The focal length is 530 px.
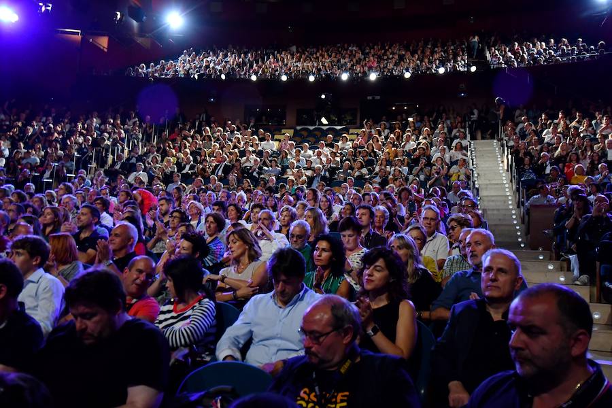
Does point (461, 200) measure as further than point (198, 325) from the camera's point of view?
Yes

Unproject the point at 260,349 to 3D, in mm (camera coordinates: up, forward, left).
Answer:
(-752, 2727, 237)

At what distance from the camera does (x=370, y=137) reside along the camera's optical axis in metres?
14.3

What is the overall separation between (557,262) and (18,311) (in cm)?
537

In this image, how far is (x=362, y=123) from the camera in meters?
18.9

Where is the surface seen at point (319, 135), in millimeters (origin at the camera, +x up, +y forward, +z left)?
(2262, 17516, -461)

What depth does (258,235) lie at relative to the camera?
17.3ft

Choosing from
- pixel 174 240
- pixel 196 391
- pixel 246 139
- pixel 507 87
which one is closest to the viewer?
pixel 196 391

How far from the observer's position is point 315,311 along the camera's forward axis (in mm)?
1919

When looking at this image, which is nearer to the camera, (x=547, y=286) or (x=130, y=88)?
(x=547, y=286)

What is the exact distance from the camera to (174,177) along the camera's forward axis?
1064 centimetres

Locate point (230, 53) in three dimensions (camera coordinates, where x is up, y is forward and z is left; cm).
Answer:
(549, 1928, 276)

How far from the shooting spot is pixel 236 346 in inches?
107

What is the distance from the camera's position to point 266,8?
2042 cm

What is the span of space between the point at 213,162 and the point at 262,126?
7.52 meters

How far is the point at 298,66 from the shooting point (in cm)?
1780

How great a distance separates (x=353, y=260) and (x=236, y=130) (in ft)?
41.4

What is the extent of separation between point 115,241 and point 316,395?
2.45 metres

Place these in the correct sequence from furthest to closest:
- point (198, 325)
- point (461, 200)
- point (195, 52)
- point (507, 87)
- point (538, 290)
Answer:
point (195, 52), point (507, 87), point (461, 200), point (198, 325), point (538, 290)

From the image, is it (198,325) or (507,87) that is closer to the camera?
(198,325)

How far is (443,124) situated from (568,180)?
16.6ft

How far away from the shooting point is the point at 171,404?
6.57ft

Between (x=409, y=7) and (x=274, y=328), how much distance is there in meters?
19.0
